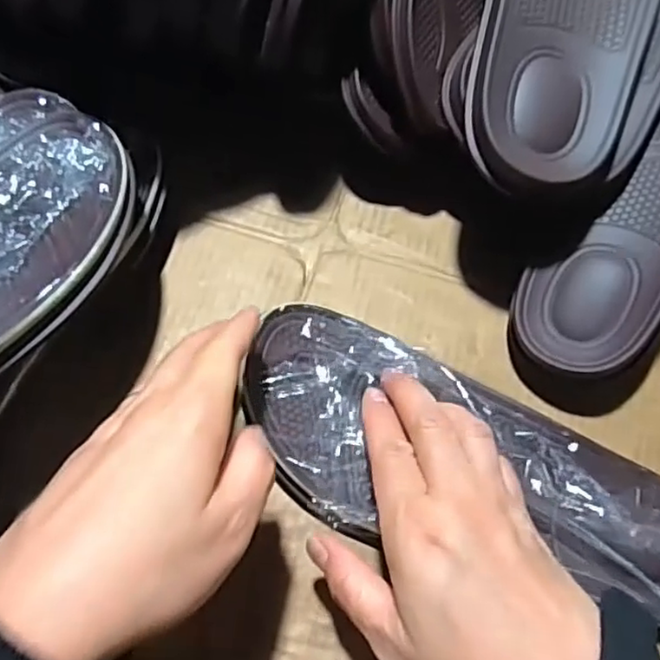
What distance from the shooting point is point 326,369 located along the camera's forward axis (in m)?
0.34

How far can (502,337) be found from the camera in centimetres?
37.7

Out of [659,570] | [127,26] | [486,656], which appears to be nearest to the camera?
[486,656]

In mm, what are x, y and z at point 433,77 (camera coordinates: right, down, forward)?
(57, -138, 367)

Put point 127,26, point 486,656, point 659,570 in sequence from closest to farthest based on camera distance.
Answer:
point 486,656, point 659,570, point 127,26

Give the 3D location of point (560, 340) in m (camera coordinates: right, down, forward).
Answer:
(0.123, 0.007, 0.348)

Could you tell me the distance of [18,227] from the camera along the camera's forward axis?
31.1 centimetres

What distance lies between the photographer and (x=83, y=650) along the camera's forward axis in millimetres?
182

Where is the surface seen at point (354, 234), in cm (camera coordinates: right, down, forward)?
(1.5, -5.7, 40.4)

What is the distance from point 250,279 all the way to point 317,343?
0.223 ft

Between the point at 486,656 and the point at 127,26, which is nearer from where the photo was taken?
the point at 486,656

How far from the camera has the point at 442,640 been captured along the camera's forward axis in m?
0.23

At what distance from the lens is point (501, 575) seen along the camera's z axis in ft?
0.79

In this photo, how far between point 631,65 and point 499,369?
0.17 m

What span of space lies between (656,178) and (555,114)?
0.07 meters

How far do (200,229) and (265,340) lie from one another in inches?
3.96

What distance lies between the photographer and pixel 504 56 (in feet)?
1.07

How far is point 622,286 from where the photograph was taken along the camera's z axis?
344mm

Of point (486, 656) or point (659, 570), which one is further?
point (659, 570)

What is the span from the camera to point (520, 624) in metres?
0.23

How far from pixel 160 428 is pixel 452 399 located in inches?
5.90

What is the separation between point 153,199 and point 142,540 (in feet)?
0.73

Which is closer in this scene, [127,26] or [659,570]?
[659,570]
